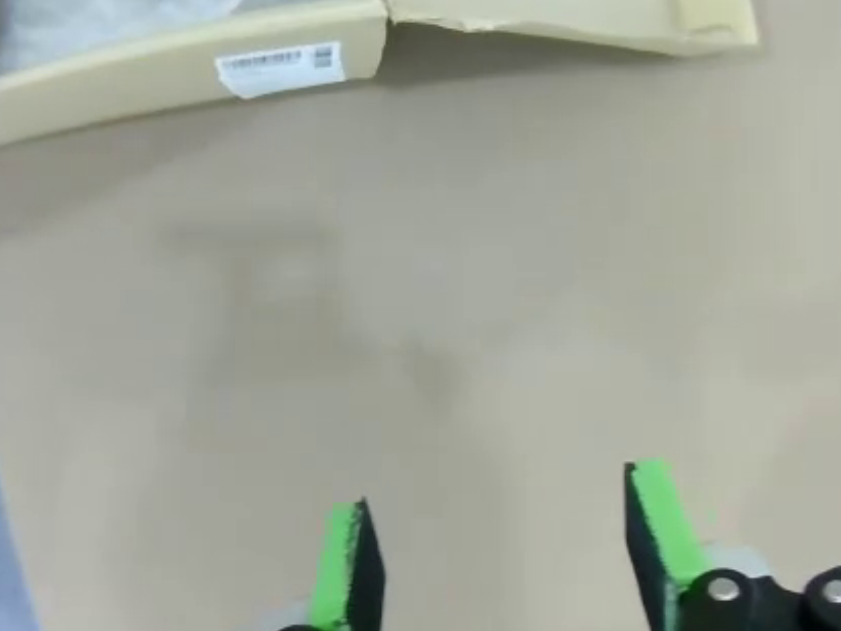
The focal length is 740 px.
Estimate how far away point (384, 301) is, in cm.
38.3
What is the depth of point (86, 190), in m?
0.36
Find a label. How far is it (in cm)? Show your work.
Location: (288, 68)
Edge pixels: (221, 79), (341, 62)
Size in the image = sqrt((341 - 221)^2 + (79 - 62)^2) = 121 px
Actual size: about 5.1 cm
Depth = focal length * actual size / size in the image = 740 * 5.1 / 121 = 31.2 cm
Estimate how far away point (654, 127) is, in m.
0.38
